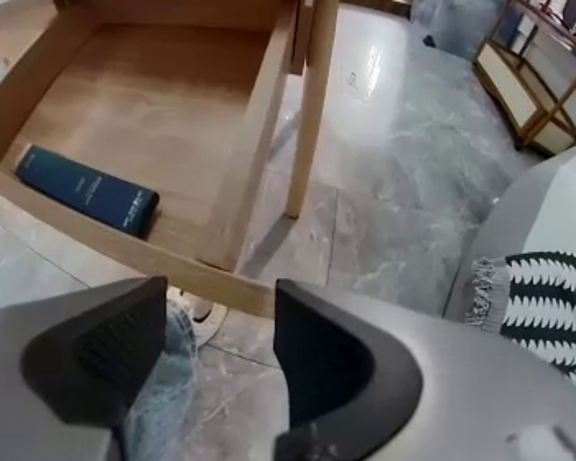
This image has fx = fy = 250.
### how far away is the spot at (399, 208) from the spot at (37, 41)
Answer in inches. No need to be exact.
Best guess: 30 in.

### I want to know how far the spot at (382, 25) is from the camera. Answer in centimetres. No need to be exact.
About 117 cm from the camera.

